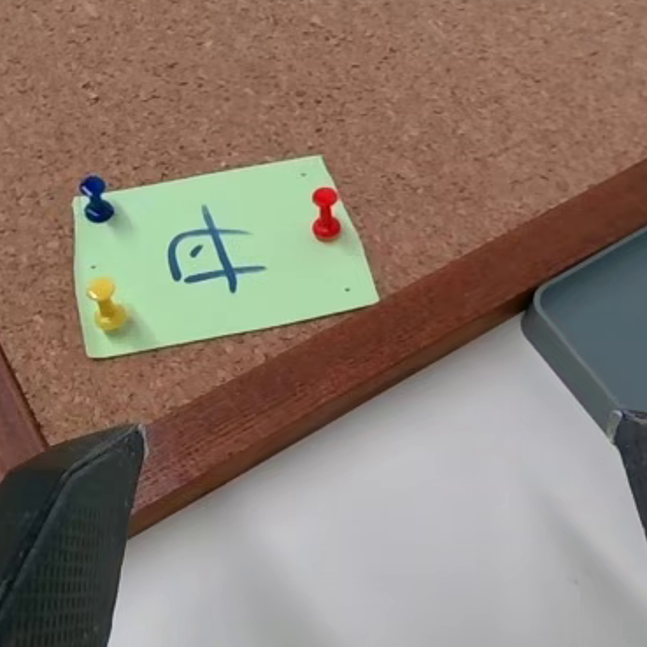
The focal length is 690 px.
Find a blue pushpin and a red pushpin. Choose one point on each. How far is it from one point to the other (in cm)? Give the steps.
Blue pushpin: at (93, 199), depth ≈ 18.4 cm
Red pushpin: at (325, 211), depth ≈ 18.3 cm
Difference in the image plane ≈ 6.2 cm
Depth difference = 18.4 - 18.3 = 0.1 cm
Straight-line distance = √(difference in the image plane² + depth difference²) = √(6.2² + 0.1²) = 6.2 cm
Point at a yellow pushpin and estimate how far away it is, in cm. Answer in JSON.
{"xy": [109, 304], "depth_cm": 16.5}
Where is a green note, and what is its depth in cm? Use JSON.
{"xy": [223, 255], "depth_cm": 18.7}
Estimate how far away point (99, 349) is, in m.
0.17
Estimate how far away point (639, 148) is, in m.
0.21
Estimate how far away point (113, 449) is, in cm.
9.0
